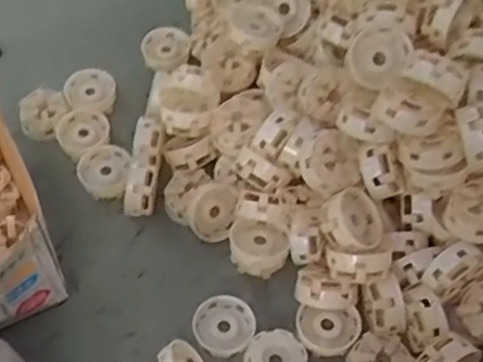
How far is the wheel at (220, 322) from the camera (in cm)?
72.7
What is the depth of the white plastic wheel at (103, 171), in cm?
82.5
